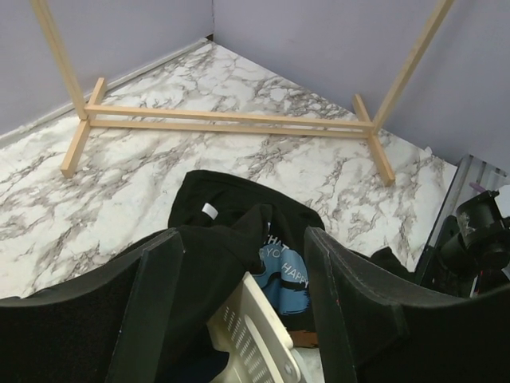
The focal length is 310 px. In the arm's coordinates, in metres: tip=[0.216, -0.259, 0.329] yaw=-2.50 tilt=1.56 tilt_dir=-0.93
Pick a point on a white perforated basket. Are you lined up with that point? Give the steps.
White perforated basket: pixel (247, 329)
Where the gripper would land if lowered straight down: (224, 361)
Error right in the picture ≈ 0.020 m
Error up in the picture ≈ 0.011 m
Picture right, in the arm's axes = (cos(yaw), sin(yaw)) = (cos(-2.50), sin(-2.50)) = (-0.801, -0.598)
Picture up, in the arm's axes = (-sin(yaw), cos(yaw)) = (0.598, -0.801)
Move = error right · picture right + error up · picture up = 0.020 · (-0.801, -0.598) + 0.011 · (0.598, -0.801) = (-0.009, -0.021) m
Goal = tip + move = (0.216, -0.259) + (-0.009, -0.021) = (0.207, -0.280) m
Length of the move = √((-0.009)² + (-0.021)²) = 0.023 m
Lined up (within 0.02 m)? 0.023 ≥ 0.02, so no
